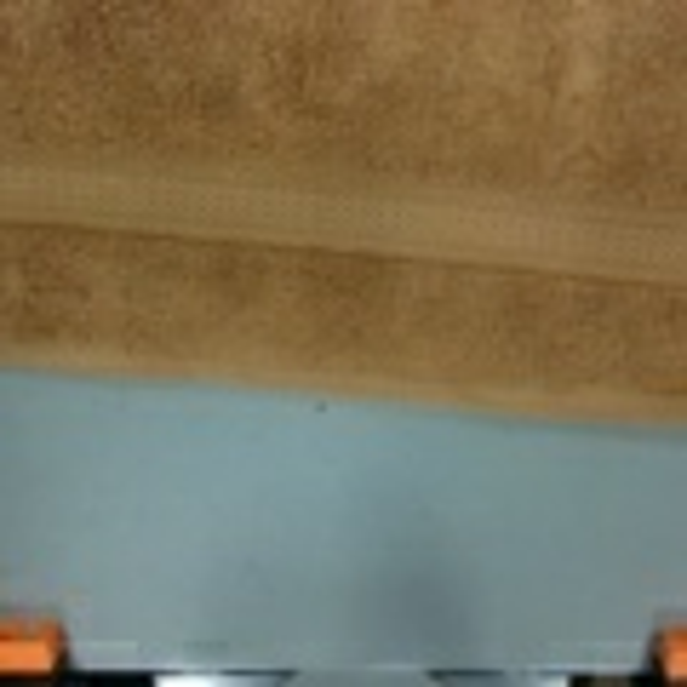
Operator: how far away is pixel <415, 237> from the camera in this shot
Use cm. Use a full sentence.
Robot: The estimated depth of pixel <415, 237> from the camera is 30.9 centimetres.
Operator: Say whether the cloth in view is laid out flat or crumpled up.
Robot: The cloth is laid out flat.
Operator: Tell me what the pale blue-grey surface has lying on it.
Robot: A towel
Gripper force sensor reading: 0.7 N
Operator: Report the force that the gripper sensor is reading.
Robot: The gripper force sensor reads 0.7 N.
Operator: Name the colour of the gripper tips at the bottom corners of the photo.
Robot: Orange
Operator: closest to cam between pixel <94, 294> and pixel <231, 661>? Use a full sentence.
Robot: Weighing pixel <94, 294> against pixel <231, 661> for camera distance, the nearer is pixel <94, 294>.
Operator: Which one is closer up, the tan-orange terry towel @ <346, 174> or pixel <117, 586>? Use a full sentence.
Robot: Of the tan-orange terry towel @ <346, 174> and pixel <117, 586>, the shallower in depth is the tan-orange terry towel @ <346, 174>.
